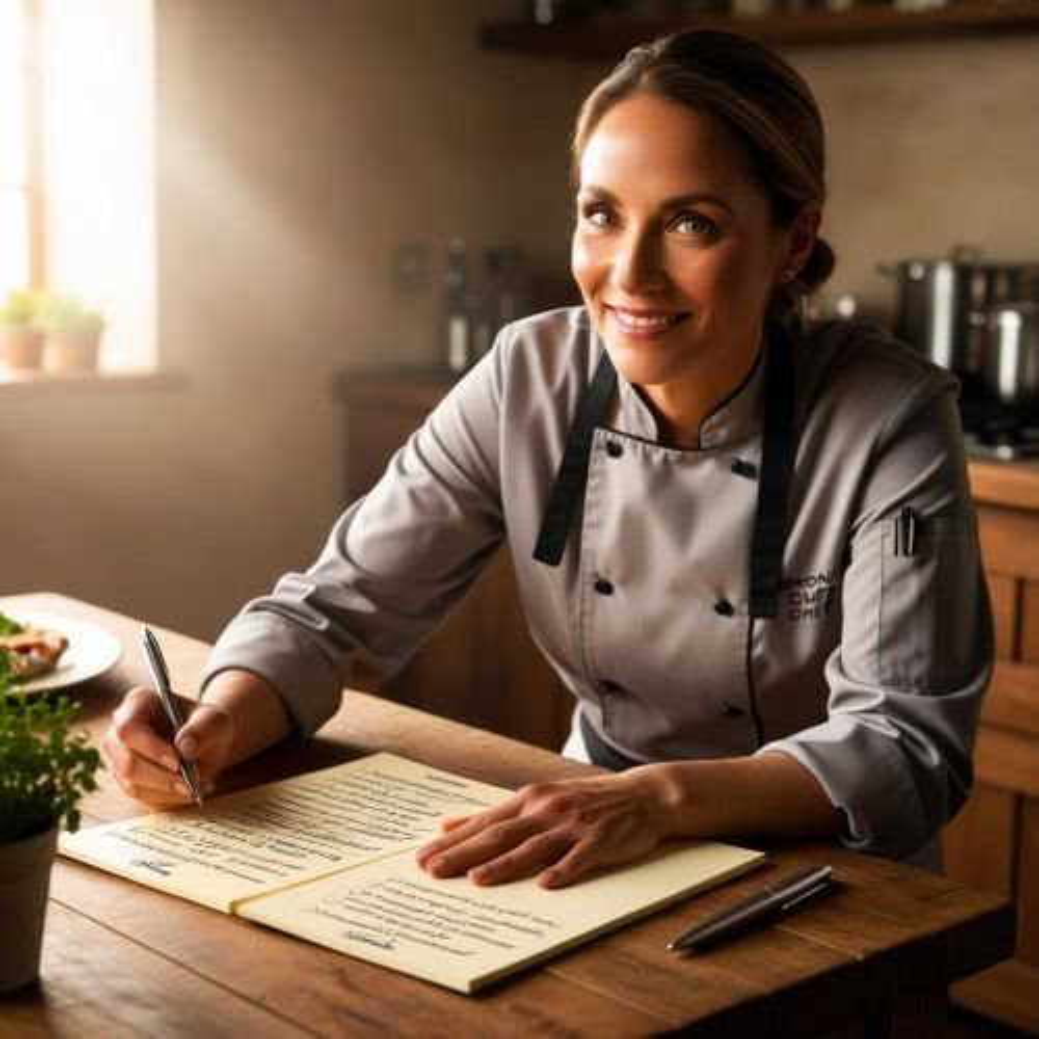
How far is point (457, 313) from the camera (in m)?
3.904
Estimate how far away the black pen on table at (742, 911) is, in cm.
117.1
